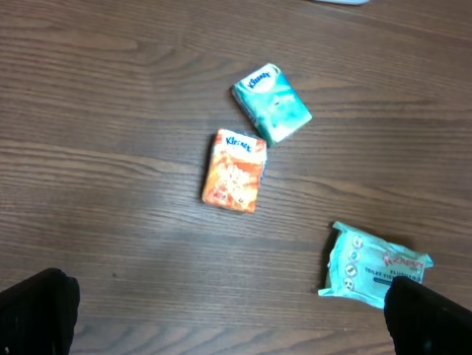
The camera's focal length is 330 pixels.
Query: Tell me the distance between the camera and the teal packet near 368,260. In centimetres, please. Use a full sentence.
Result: Seen from the camera, the teal packet near 368,260 lies at a depth of 34.4 centimetres.
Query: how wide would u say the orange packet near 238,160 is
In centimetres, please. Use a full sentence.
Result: The width across the orange packet near 238,160 works out to 5.3 centimetres.
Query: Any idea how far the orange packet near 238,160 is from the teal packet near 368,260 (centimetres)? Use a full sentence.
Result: Between the orange packet near 238,160 and the teal packet near 368,260, the distance is 17.3 centimetres.
